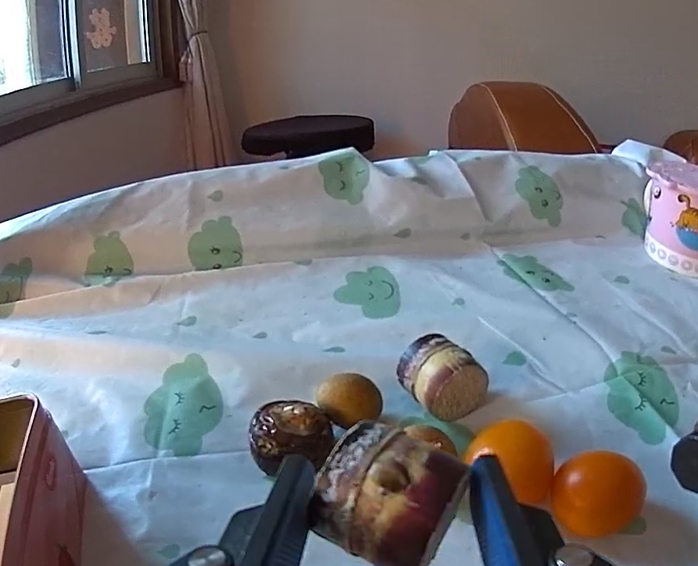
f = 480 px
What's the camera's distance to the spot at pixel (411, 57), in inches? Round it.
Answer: approx. 88 inches
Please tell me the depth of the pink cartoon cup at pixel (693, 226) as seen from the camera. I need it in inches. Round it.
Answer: approx. 13 inches
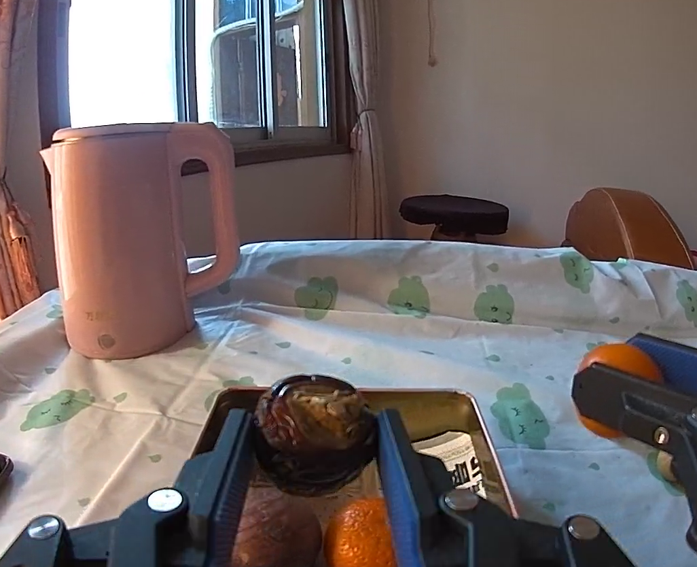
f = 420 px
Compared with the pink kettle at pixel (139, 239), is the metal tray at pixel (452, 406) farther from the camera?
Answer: no
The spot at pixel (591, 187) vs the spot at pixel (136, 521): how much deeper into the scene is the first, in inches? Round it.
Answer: approx. 82 inches
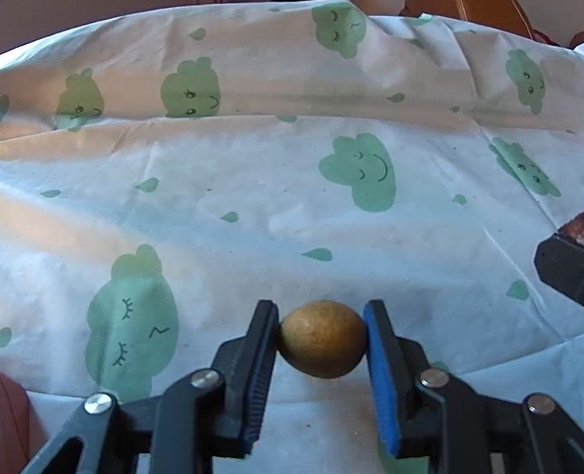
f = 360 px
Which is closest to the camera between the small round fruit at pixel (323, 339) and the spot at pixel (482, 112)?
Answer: the small round fruit at pixel (323, 339)
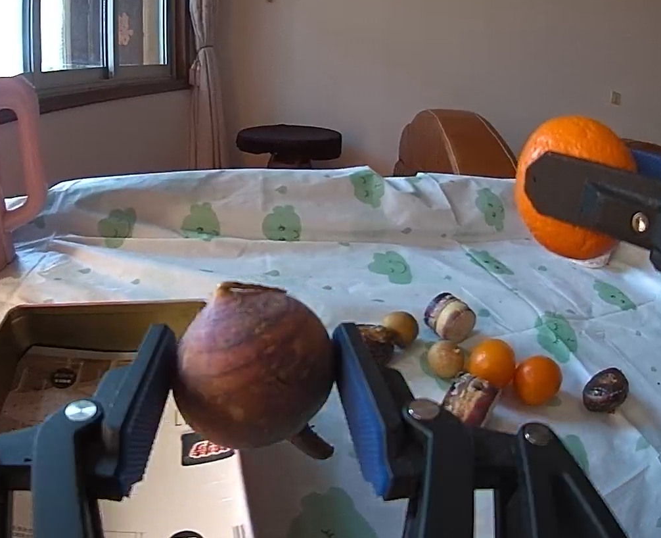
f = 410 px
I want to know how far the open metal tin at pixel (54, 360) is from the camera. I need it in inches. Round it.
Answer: approx. 9 inches
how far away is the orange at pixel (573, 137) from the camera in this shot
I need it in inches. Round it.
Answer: approx. 4 inches
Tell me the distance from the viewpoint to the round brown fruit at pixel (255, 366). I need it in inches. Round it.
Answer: approx. 4 inches
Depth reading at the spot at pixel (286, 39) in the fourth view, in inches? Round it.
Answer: approx. 88 inches
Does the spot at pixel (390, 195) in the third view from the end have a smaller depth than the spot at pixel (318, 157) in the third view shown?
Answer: no
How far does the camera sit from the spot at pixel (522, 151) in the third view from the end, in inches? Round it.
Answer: approx. 89 inches
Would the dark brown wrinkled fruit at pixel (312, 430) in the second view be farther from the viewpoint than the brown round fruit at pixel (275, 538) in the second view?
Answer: no
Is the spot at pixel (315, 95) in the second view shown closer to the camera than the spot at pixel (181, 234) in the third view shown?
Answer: no
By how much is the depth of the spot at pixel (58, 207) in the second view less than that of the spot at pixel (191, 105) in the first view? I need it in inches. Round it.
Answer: 72 inches
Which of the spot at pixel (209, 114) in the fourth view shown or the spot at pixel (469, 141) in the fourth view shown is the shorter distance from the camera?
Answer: the spot at pixel (469, 141) in the fourth view shown
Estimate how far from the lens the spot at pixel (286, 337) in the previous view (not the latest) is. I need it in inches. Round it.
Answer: approx. 4 inches
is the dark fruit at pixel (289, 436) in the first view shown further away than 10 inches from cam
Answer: no
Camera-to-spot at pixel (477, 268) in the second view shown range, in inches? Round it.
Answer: approx. 17 inches
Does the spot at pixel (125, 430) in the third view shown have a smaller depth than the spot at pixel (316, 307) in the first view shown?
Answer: yes
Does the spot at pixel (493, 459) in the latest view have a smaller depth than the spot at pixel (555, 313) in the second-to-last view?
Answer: yes
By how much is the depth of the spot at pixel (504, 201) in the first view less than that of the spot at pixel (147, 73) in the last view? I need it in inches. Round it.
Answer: 54 inches
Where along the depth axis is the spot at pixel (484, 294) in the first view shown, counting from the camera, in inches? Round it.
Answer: approx. 12 inches
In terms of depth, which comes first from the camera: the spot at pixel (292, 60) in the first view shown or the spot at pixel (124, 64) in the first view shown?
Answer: the spot at pixel (124, 64) in the first view shown
